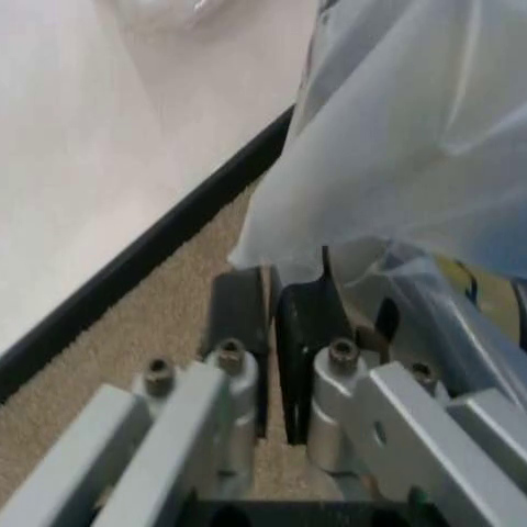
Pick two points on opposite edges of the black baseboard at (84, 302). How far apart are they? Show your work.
True span ≈ 4.1 cm
Opposite edges: (76, 292), (98, 318)
Apparent span = √((98 − 76)² + (318 − 292)²) = 34 px
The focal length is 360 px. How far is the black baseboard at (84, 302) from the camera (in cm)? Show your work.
Depth = focal length × true span ÷ apparent span = 360 × 4.1 ÷ 34 = 43.4 cm
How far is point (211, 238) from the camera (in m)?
0.484
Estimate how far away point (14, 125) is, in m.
0.293
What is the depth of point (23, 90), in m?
0.284
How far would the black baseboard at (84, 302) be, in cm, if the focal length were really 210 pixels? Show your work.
Depth = focal length × true span ÷ apparent span = 210 × 4.1 ÷ 34 = 25.3 cm
